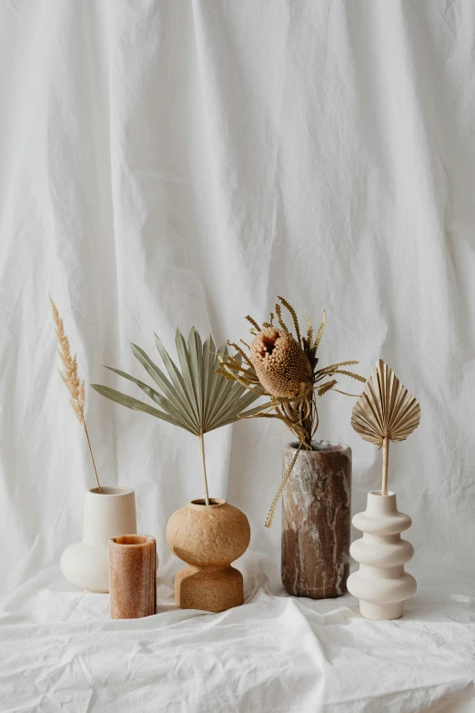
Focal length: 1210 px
<question>Find the real distance, not the image one, between the brown marble cylinder vase near column 318, row 521 and the dried seed pod near column 279, row 362.</question>
<answer>About 0.23 meters.</answer>
<question>Find the real distance, not the image one, between the surface at column 445, row 101 and the dried floral arrangement near column 285, row 377.</question>
<answer>About 0.54 meters.</answer>
<question>Find the real distance, not the image one, between the wavy white ceramic vase near column 381, row 559 and the terracotta candle holder near column 132, row 576.</question>
<answer>About 0.31 meters.</answer>
